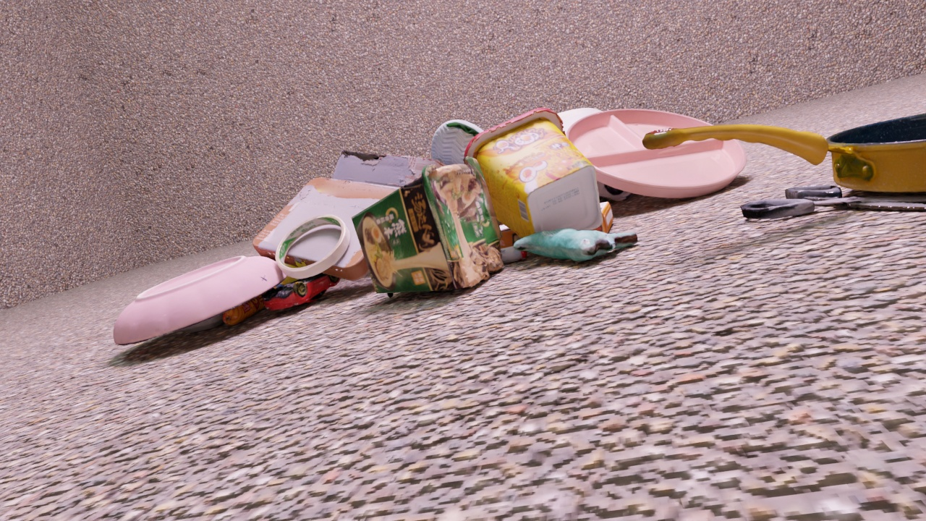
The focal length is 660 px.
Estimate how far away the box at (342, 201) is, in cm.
83.3
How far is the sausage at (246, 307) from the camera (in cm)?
79.4
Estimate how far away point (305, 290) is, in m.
0.743
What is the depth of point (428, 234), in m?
0.584
